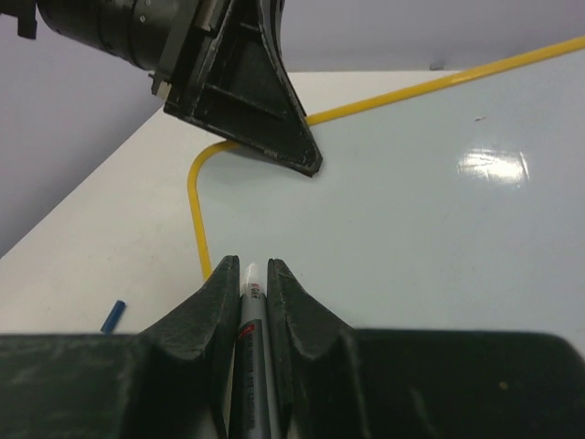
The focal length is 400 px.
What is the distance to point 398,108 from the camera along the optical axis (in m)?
0.226

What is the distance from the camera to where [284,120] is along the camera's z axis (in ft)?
0.749

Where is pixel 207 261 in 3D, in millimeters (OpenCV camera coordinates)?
(-51, 25, 237)

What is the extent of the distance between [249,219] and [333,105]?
1.376 feet

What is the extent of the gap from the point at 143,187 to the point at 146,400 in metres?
0.620

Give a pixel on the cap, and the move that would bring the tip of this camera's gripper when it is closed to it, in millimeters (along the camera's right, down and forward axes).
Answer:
(113, 315), offset (-191, 92, 292)

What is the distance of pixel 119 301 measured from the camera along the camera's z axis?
1.482ft

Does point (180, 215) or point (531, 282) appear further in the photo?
point (180, 215)

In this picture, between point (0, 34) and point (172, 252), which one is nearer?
point (172, 252)

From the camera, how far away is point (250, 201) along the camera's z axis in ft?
0.780

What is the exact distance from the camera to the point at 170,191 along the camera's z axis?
58.5cm

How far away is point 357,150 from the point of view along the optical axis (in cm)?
22.9

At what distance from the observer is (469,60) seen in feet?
1.965

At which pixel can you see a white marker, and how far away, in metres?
(250, 311), 0.115 metres

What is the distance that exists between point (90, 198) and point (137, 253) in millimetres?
207

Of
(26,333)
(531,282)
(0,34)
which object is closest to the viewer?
(531,282)

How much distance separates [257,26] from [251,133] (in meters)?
0.059

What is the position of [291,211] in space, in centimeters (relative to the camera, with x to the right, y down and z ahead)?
(-0.1, -0.5, 23.1)

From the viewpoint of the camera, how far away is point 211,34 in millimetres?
210
